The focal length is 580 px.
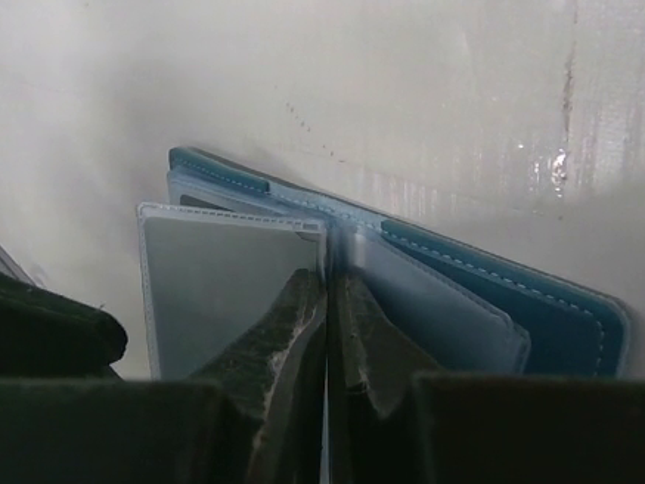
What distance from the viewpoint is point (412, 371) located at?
0.274ft

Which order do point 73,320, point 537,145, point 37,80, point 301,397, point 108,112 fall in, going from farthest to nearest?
point 37,80 > point 108,112 > point 73,320 > point 537,145 > point 301,397

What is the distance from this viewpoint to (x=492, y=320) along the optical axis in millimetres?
114

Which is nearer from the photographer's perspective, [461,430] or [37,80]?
[461,430]

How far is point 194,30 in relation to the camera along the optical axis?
0.18 m

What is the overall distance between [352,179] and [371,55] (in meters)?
0.03

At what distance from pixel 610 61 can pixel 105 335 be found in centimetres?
15.9

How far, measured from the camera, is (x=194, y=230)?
0.516ft

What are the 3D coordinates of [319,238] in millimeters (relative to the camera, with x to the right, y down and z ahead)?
(-1, -1, 149)

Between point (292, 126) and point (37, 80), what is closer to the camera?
point (292, 126)

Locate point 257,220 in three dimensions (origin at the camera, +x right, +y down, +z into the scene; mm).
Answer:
(-17, -6, 153)

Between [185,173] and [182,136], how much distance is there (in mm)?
19

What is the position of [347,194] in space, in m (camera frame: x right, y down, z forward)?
(0.006, -0.012, 0.146)

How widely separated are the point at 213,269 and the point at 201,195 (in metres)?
0.04

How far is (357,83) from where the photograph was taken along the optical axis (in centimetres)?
13.3

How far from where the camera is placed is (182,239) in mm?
160

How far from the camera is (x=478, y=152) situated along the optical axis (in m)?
0.11

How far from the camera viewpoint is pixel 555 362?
109mm

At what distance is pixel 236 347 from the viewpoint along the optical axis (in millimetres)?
94

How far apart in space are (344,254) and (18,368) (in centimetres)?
12.6

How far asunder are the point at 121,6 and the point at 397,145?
146 millimetres

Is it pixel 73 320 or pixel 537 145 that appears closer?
pixel 537 145

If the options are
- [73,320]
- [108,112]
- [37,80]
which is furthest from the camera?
[37,80]
